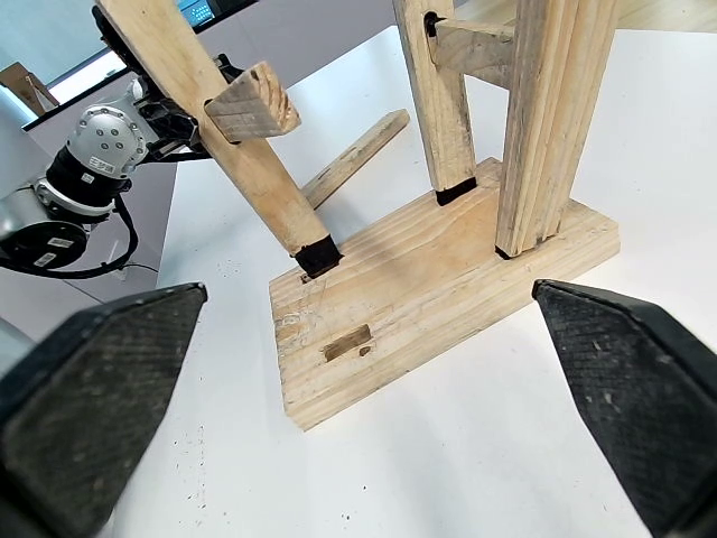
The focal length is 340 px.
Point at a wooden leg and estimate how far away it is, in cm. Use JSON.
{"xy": [564, 36], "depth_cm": 12.9}
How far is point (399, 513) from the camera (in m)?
0.176
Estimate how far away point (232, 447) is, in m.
0.242
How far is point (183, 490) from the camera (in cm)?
23.3
